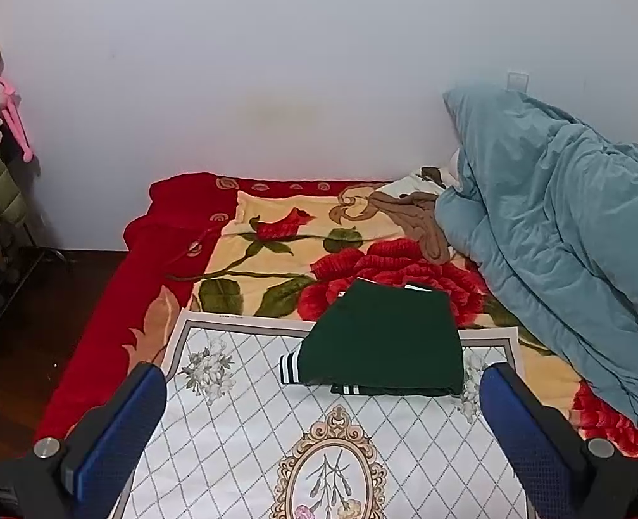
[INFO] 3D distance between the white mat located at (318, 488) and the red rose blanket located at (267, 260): 0.645 m
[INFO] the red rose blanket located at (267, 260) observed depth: 1.099 m
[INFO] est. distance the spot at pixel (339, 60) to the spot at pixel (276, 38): 0.207 m
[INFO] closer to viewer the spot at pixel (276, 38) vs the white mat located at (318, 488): the white mat located at (318, 488)
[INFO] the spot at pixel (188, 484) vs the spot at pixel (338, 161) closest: the spot at pixel (188, 484)
